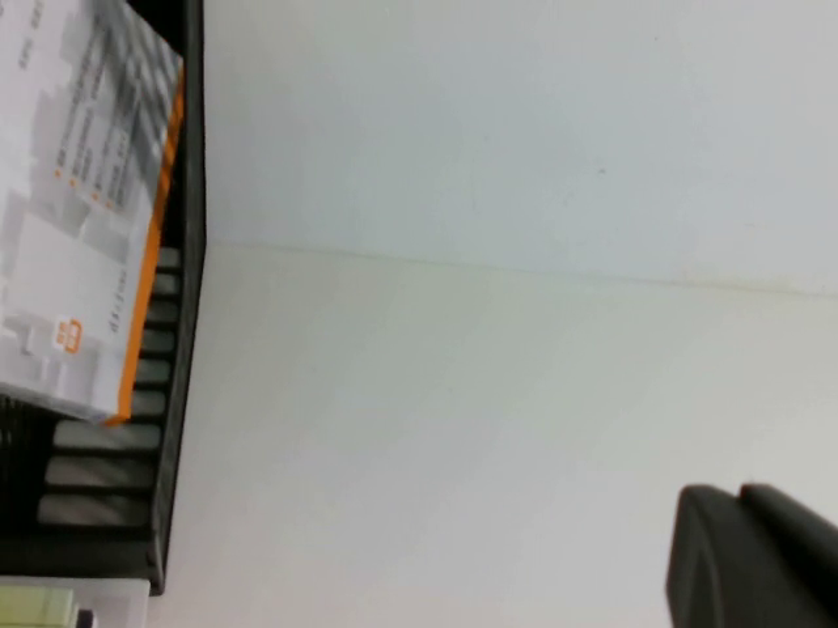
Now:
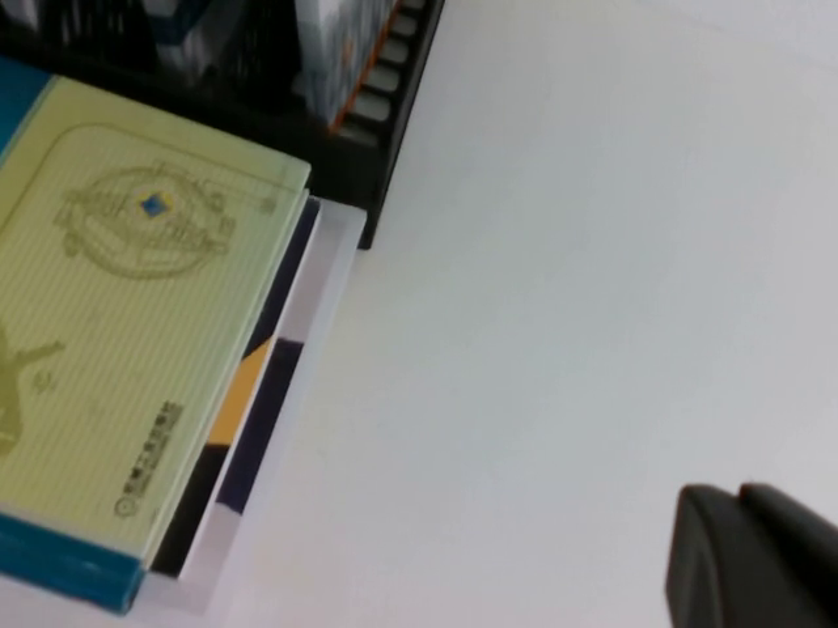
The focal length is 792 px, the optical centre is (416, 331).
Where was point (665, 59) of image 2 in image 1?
[406, 307]
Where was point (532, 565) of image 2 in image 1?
out of view
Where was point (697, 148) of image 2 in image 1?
[453, 384]
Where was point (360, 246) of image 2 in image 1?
[154, 594]
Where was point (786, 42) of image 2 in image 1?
[504, 264]
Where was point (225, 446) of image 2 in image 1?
out of view
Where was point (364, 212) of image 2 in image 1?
[146, 581]
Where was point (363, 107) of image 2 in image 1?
[130, 445]
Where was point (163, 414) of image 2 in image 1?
out of view
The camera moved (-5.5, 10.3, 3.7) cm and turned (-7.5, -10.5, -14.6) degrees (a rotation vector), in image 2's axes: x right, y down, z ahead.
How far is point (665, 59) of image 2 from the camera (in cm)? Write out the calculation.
Match in image 1: (406, 307)
Lens distortion: small
With the camera's turn undone = (406, 307) rotated by (7.5, 10.5, 14.6) degrees = (572, 219)
Parallax in y = 219 - 59 = 160 px
Pixels from centre = 219 - 331 = -112 px
Depth = (focal length * move down - pixels from centre * move ahead) / parallax = (792 * 10.3 - (-112) * 3.7) / 160 = (8157.6 - (-414.4)) / 160 = 8572 / 160 = 53.6 cm
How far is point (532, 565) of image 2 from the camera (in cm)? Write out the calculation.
Match in image 1: out of view, so can't triangulate
Depth by eye ~ 39.8 cm
